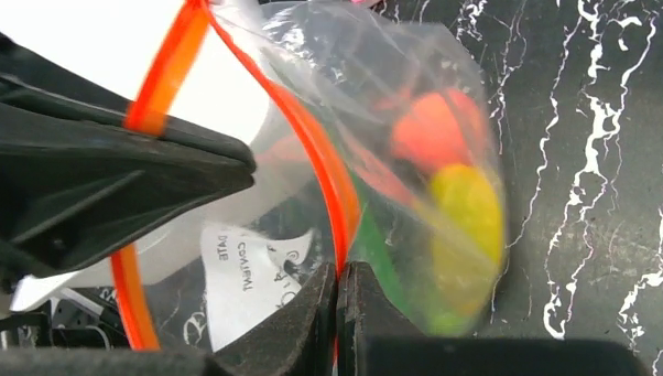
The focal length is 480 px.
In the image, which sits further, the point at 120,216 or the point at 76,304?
the point at 76,304

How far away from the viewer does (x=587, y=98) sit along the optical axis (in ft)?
1.232

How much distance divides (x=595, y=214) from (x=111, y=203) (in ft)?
1.092

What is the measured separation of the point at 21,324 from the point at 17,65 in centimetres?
39.4

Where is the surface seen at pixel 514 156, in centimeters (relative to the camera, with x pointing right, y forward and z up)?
(15.4, 39.2, 2.7)

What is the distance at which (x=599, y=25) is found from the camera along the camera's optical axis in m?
0.386

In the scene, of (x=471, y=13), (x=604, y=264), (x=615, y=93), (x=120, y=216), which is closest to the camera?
(x=120, y=216)

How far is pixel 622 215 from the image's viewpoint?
343mm

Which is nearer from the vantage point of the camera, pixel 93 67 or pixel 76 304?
pixel 76 304

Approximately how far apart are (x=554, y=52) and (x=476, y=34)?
0.238ft

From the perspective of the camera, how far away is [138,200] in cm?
17.3

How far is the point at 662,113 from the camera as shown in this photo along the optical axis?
0.347 m

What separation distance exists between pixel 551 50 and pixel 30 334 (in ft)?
1.762

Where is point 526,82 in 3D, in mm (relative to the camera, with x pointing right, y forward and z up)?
(168, 403, 91)

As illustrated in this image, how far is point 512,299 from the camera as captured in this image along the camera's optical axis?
1.197 feet

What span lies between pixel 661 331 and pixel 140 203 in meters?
0.344

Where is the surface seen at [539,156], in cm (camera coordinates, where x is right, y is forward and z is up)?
(17.1, 38.3, 2.6)

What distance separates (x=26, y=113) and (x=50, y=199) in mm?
33

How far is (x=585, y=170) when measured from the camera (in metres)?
0.363

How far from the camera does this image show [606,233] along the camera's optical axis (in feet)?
1.132

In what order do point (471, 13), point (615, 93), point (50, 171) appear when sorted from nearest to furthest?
point (50, 171), point (615, 93), point (471, 13)

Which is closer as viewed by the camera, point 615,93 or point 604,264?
point 604,264

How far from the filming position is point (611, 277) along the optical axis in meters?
0.336
